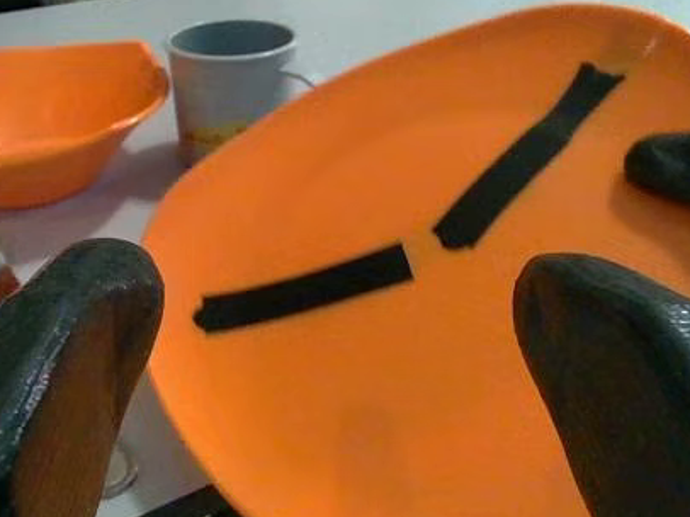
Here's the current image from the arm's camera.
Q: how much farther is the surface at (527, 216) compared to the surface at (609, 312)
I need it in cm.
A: 15.8
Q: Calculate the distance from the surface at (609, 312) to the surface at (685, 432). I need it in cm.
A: 1.7
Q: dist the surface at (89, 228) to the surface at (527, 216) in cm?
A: 23.3
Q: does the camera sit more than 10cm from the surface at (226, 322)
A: Yes.
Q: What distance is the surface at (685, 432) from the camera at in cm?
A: 6.9
